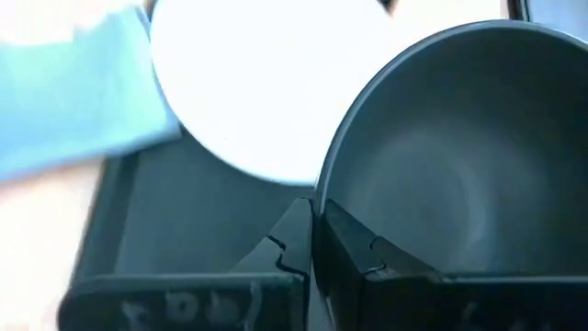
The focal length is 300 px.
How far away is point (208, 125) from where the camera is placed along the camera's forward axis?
26.0 cm

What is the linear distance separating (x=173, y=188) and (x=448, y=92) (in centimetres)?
22.3

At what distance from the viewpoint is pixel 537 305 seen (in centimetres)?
3.5

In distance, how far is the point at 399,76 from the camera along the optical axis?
0.377ft

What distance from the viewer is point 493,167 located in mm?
151

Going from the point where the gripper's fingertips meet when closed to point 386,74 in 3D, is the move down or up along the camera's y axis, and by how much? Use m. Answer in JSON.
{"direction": "up", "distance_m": 0.052}

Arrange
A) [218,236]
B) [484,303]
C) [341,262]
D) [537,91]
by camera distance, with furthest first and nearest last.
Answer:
1. [218,236]
2. [537,91]
3. [341,262]
4. [484,303]

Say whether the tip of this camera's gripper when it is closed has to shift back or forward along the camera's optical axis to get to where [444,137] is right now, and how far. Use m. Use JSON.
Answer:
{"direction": "forward", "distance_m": 0.038}

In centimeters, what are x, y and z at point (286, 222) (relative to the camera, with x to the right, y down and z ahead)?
(-0.2, 1.6, 8.3)

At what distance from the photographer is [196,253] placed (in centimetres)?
25.2

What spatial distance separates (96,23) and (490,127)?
0.34 meters

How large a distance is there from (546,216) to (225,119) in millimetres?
238

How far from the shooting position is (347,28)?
1.125 ft

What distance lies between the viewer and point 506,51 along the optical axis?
4.58 inches

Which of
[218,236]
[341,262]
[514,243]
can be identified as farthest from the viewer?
[218,236]

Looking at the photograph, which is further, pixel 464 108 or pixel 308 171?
pixel 308 171

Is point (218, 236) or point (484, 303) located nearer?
point (484, 303)

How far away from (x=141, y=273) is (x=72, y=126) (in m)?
0.13

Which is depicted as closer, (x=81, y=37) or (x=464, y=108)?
(x=464, y=108)

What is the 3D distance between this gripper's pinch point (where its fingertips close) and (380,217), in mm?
45

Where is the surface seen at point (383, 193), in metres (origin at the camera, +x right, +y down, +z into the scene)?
(0.043, 0.013, 0.142)

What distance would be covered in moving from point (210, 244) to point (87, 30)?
227mm

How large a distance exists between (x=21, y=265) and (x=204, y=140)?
0.16 m

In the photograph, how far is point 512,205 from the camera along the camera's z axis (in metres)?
0.15

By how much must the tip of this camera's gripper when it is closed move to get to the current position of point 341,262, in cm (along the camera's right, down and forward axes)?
(0.1, 0.6, -3.5)

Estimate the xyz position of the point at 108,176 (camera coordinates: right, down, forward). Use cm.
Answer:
(-14.3, 0.9, 23.1)

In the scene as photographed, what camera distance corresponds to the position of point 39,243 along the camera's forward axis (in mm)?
226
